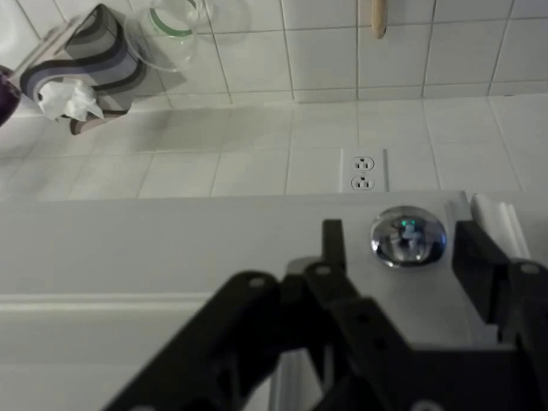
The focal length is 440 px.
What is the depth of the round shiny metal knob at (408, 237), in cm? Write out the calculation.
Physical size ~ 3.2 cm
Edge pixels: (370, 237), (446, 237)
Size in the image = 446 - 370 = 76 px
Distance from the camera = focal length * physical size / size in the image = 440 * 3.2 / 76 = 18.5 cm
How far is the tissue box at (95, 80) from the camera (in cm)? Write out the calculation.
Physical size ~ 15.8 cm
Edge pixels: (49, 34), (127, 112)
Size in the image = sqrt((127 - 49)**2 + (112 - 34)**2) = 110 px
Distance from the camera = focal length * physical size / size in the image = 440 * 15.8 / 110 = 63.2 cm
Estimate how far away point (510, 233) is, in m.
0.199
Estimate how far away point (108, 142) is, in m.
0.749
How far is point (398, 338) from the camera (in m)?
0.090
